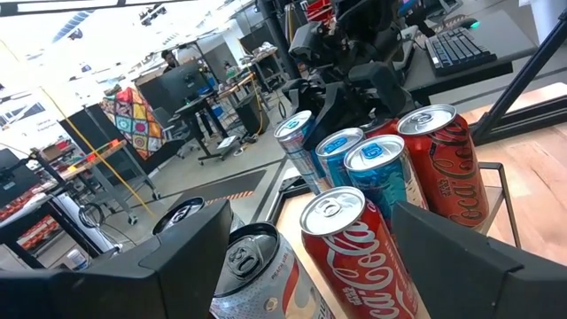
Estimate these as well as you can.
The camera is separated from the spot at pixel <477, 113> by 0.724 meters.
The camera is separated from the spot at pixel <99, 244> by 3.047 meters.
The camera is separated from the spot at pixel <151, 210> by 3.770 meters.
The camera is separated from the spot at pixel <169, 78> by 4.045 meters.
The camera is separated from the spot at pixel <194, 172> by 4.356 meters.
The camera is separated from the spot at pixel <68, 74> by 4.337 meters.
